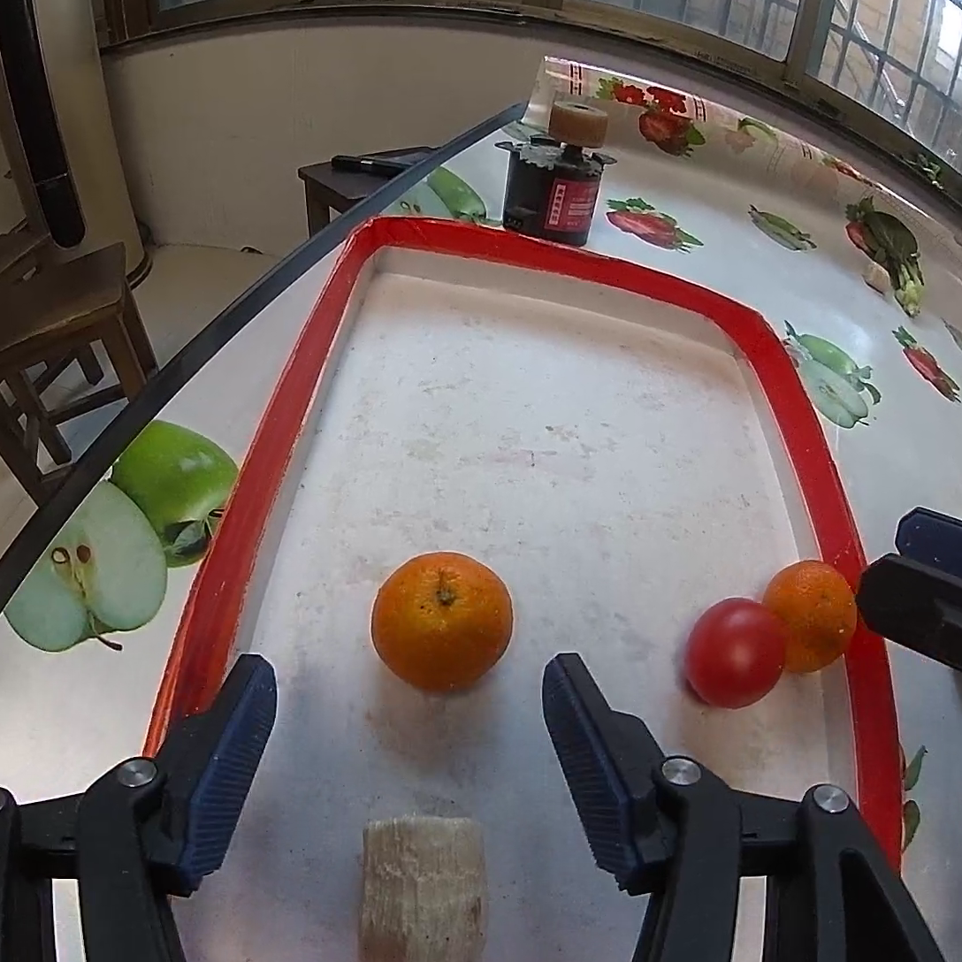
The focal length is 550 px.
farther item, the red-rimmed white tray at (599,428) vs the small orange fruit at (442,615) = red-rimmed white tray
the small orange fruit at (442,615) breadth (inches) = 1.4
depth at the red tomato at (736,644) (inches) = 5.0
